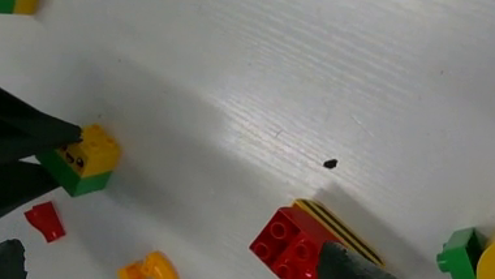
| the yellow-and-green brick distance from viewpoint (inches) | 14.0 |
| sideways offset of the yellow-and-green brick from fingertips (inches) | left 2.7 |
